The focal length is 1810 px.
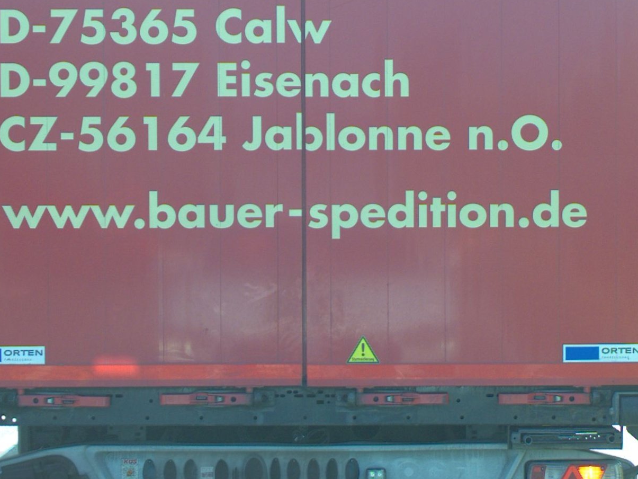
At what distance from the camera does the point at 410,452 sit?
27.9ft

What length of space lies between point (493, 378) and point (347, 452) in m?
2.34

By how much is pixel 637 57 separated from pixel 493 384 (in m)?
1.23

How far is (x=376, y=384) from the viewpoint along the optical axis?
6292 mm

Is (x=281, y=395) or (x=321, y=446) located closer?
(x=281, y=395)

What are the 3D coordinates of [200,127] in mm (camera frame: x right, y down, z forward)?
(-411, -385, 6291)

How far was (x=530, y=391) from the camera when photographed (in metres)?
6.30

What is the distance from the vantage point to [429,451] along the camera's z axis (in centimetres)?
848

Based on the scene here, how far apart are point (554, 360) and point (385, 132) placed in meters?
1.03

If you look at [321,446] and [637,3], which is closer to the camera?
[637,3]

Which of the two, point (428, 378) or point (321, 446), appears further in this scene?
point (321, 446)

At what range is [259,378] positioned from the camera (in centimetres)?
630

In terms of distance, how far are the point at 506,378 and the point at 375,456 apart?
7.30 ft

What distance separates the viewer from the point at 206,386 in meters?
6.29

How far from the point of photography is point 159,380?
6.32 metres

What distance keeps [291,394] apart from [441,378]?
523 mm

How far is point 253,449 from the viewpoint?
8487 millimetres

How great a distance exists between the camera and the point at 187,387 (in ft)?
20.8

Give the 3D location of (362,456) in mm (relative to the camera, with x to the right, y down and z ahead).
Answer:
(205, 997, 8399)

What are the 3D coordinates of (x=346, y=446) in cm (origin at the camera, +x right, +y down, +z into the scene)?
(13, 97, 852)

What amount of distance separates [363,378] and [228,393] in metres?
0.48
